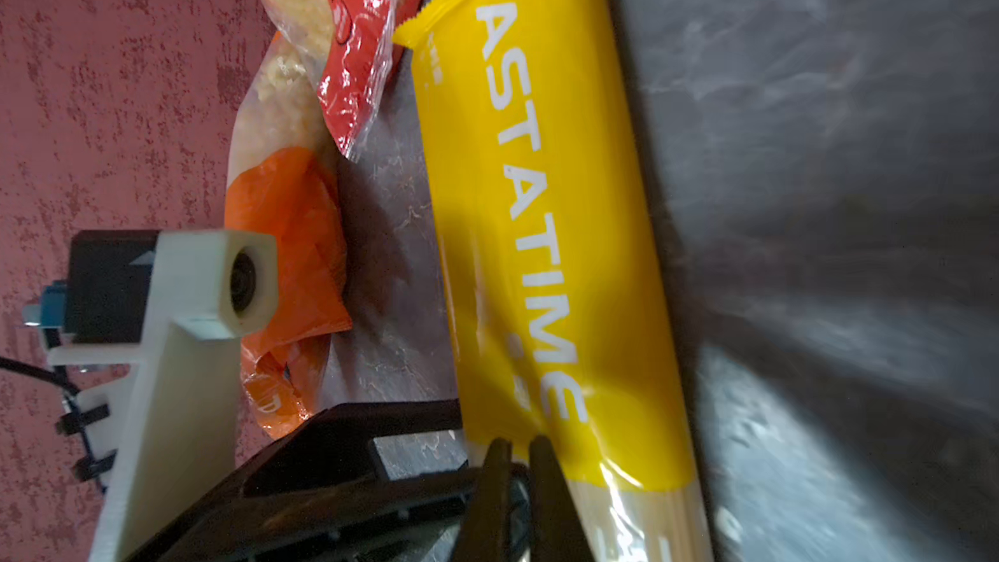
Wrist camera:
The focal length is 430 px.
With respect to the orange bag at x=280, y=154, the yellow pack is positioned to the right in the frame.
In terms of distance from the viewer, the yellow pack is, compared with the orange bag at x=280, y=154, closer.
